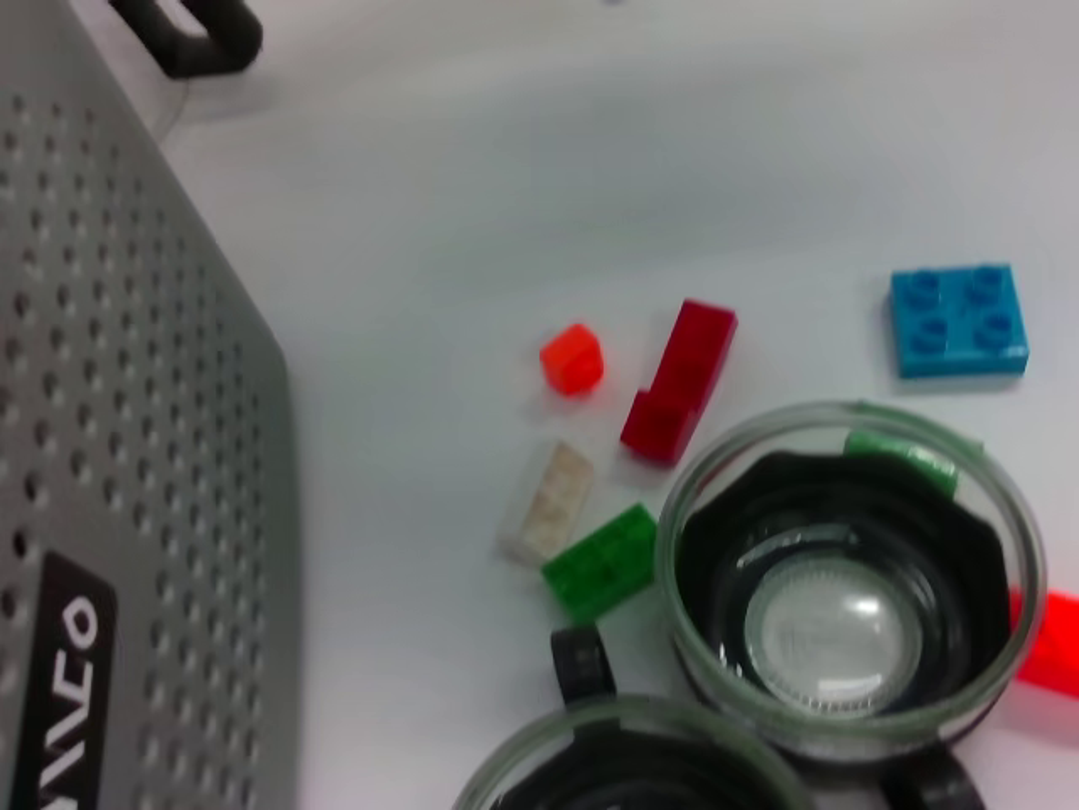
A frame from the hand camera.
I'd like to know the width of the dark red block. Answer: 1.7 centimetres
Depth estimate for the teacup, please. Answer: 25.4 centimetres
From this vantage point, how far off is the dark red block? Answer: 28.8 centimetres
